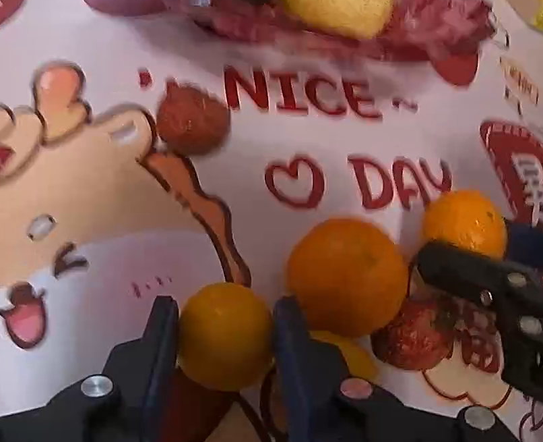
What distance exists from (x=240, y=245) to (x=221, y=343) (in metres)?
0.063

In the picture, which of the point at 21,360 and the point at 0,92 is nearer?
the point at 21,360

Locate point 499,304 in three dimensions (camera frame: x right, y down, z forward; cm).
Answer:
(7.8, 2.8, 12.3)

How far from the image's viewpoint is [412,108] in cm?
24.6

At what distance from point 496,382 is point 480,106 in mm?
198

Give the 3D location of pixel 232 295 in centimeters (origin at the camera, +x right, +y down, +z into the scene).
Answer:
(-1.1, 2.2, 11.8)

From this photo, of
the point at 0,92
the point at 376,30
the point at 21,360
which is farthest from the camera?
the point at 376,30

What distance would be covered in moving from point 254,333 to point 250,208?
0.074 metres

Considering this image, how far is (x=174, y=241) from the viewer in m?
0.162

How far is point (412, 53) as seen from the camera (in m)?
0.153

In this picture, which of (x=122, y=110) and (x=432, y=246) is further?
(x=122, y=110)

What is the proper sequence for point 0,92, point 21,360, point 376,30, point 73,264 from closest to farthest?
point 21,360 < point 73,264 < point 0,92 < point 376,30

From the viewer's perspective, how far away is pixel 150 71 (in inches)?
7.77

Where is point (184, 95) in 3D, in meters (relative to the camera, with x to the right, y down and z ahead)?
(-0.035, -0.052, 0.162)

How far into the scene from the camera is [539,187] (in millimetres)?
260

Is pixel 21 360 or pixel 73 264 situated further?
pixel 73 264

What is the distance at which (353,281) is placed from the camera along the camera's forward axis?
0.139 m

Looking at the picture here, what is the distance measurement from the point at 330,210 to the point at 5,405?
0.520ft

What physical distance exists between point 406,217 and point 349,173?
37mm

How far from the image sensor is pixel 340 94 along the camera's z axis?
230mm

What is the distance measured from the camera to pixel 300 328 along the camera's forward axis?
0.341 feet

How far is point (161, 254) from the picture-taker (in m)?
0.158

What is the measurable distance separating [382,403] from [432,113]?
22.3 cm
